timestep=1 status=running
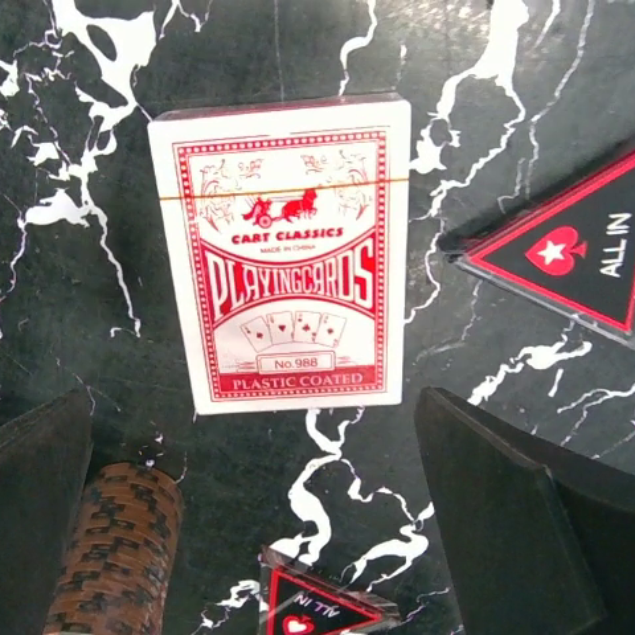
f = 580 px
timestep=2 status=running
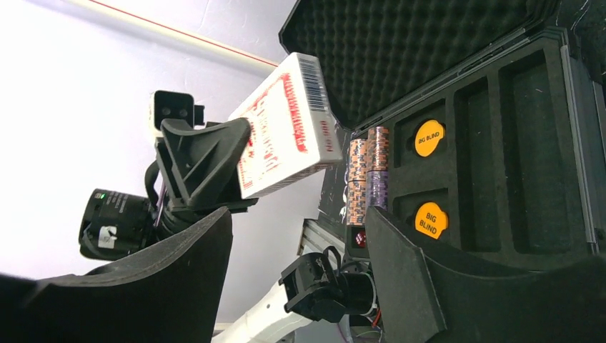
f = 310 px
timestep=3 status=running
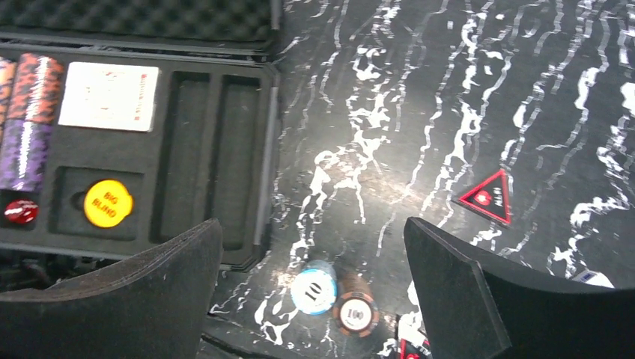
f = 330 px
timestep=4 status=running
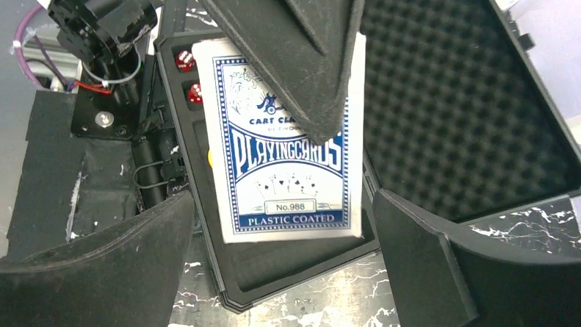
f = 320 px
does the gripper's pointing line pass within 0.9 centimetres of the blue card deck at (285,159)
no

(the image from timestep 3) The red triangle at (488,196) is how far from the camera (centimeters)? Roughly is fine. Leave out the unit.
35

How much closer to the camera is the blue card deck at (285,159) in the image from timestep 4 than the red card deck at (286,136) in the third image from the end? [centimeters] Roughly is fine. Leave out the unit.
5

